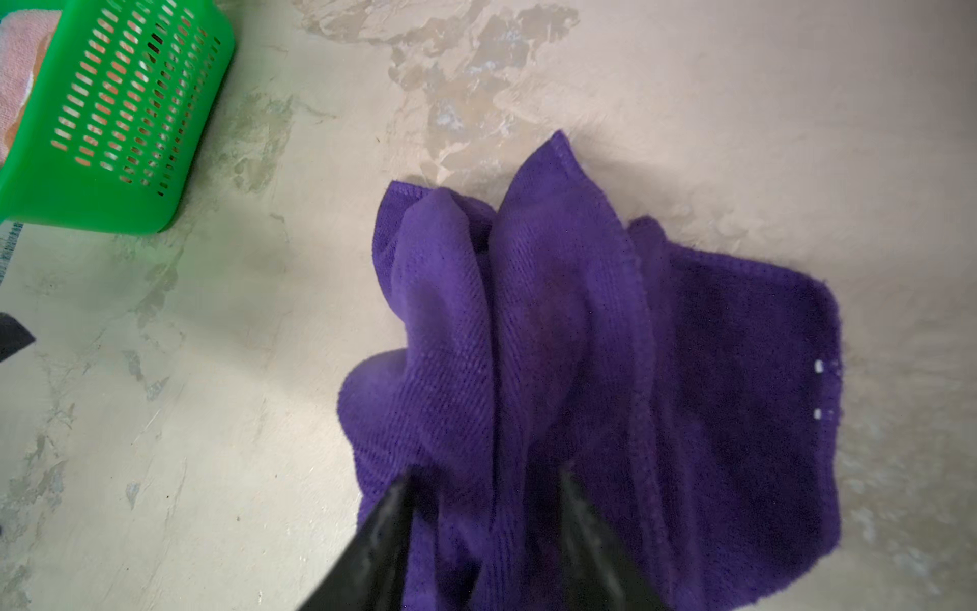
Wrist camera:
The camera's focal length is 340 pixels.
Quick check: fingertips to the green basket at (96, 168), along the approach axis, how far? 19.2 cm
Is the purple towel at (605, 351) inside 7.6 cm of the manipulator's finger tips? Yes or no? yes
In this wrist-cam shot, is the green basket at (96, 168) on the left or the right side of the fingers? left
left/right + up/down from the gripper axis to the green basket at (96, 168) left: 26.4 cm / up: 5.7 cm
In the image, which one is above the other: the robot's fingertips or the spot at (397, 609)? the robot's fingertips
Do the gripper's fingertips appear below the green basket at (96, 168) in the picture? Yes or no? yes
